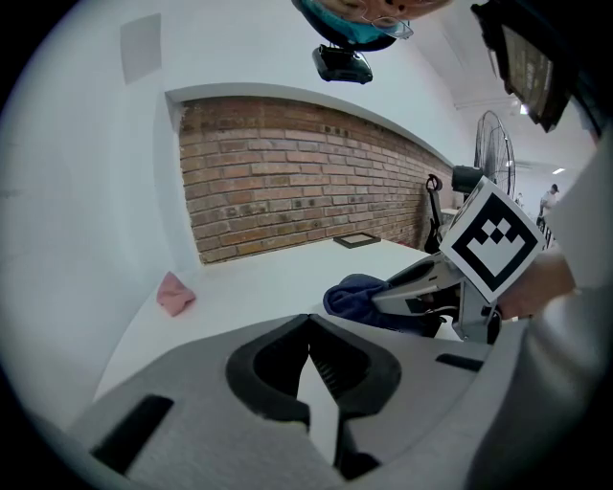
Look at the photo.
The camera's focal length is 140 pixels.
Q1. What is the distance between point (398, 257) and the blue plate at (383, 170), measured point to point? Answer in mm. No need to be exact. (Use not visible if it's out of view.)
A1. not visible

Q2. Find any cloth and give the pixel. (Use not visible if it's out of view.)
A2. (358, 292)

